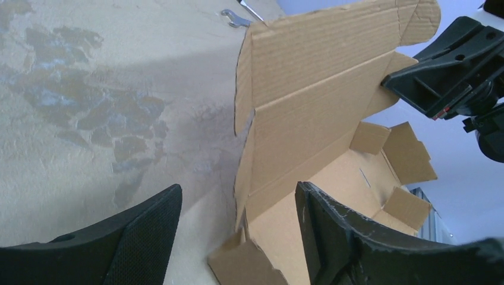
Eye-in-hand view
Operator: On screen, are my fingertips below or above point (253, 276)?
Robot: Above
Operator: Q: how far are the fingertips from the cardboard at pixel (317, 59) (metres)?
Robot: Approx. 0.097 m
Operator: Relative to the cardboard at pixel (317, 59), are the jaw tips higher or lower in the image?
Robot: Lower
